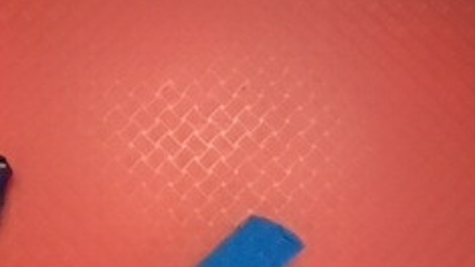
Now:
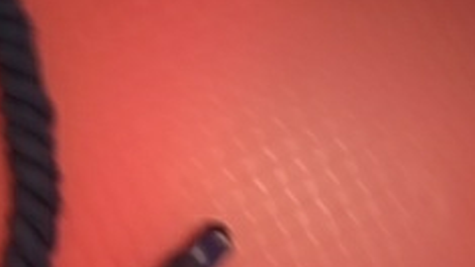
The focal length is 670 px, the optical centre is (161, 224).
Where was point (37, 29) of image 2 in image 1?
out of view
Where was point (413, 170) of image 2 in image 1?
[141, 70]
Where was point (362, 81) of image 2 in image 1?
[82, 18]
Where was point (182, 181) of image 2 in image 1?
out of view
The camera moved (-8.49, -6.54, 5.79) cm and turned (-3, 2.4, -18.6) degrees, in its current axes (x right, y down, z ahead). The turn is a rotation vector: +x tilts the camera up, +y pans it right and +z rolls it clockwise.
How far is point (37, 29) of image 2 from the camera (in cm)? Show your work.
In image 1: out of view, so can't triangulate
Depth by eye: about 22.9 cm
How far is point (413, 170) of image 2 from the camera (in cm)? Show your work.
In image 1: (141, 70)
Lens distortion: small
With the camera's turn undone = (141, 70) rotated by (3, -2.4, 18.6) degrees = (170, 30)
Shift in x = 170 - 413 = -243 px
Pixels from centre = 170 - 161 = 9 px
Depth = (focal length * move right - pixels from centre * move ahead) / shift = (670 * (-8.49) - 9 * 5.79) / (-243) = (-5688.3 - 52.11) / (-243) = -5740.41 / (-243) = 23.6 cm
